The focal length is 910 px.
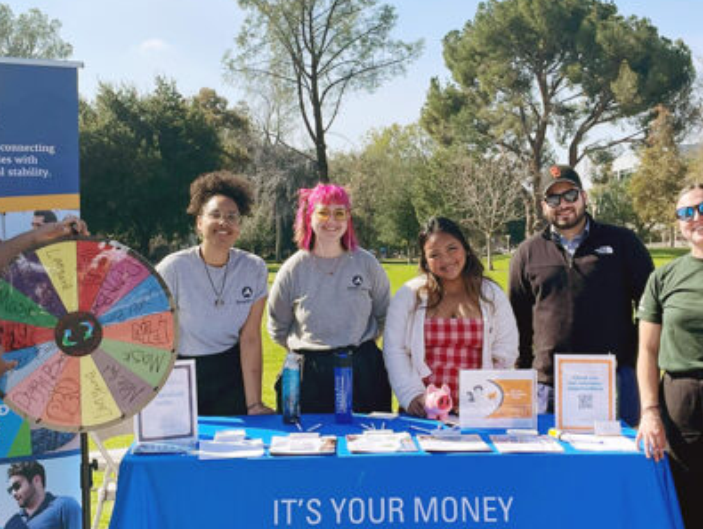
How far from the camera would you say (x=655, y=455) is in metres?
3.02

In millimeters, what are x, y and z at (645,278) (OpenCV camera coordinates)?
(1303, 65, 4027)

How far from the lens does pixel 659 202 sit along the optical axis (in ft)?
133

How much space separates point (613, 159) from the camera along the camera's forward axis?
144ft

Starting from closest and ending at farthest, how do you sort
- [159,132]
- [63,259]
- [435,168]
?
[63,259] → [159,132] → [435,168]

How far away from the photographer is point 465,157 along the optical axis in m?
41.1

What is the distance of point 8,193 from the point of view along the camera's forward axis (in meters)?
3.41

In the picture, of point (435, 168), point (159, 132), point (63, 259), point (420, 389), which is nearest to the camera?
point (63, 259)

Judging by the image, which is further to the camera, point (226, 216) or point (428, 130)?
point (428, 130)

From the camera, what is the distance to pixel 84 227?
2997 mm

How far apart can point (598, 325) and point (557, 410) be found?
0.72 meters

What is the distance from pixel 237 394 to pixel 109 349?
1.39 meters

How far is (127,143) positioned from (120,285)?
104 ft

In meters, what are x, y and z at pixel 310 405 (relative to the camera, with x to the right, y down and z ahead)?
(-0.18, 0.62, 3.94)

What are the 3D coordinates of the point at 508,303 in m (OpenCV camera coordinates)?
(0.66, 0.17, 3.81)

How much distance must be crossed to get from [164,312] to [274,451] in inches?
24.8

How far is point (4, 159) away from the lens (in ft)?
11.2

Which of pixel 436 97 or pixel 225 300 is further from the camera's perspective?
pixel 436 97

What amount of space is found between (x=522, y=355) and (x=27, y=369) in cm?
235

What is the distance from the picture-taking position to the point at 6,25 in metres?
44.3

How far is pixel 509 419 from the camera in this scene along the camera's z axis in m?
3.38

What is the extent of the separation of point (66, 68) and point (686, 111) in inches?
1664

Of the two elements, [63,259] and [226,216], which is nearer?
[63,259]
